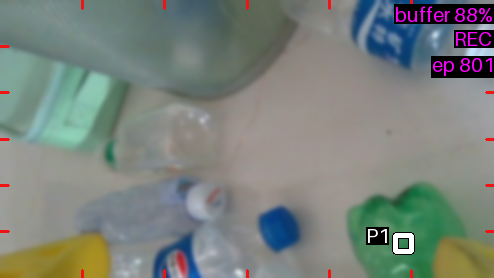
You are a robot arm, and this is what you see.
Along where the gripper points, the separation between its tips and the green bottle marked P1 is 2.3 inches.
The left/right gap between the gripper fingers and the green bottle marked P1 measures 2.7 inches right.
